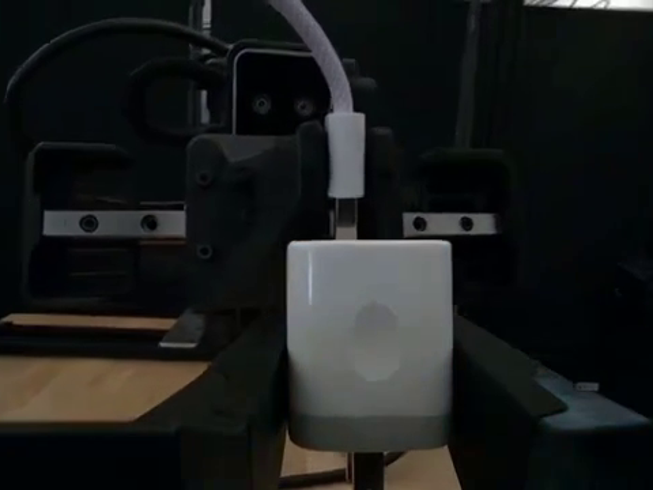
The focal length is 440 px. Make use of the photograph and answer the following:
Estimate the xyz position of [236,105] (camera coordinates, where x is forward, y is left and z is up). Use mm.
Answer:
(180, 37, 57)

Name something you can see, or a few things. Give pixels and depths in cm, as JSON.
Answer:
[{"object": "white charger cube", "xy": [370, 339], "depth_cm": 8.4}, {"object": "plug", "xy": [343, 150], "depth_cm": 10.0}]

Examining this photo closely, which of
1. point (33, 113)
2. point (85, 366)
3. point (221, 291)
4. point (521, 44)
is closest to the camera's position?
point (221, 291)

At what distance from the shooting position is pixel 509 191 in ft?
0.59

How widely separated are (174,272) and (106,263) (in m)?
0.02

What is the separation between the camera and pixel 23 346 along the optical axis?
622mm

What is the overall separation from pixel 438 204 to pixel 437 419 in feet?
0.38

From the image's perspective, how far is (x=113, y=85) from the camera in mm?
997

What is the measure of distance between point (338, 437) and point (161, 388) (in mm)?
537

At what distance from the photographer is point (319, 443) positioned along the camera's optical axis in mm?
82

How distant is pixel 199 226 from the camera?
13.6cm

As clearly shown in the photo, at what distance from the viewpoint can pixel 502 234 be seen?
182mm

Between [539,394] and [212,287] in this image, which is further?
[212,287]

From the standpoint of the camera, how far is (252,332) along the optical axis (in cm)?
8.8

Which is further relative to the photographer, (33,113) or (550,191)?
(33,113)

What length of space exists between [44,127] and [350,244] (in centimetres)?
115.6

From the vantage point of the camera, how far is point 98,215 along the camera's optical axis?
15.4 centimetres

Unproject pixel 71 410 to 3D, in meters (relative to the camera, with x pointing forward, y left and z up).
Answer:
(0.492, 0.293, -0.190)
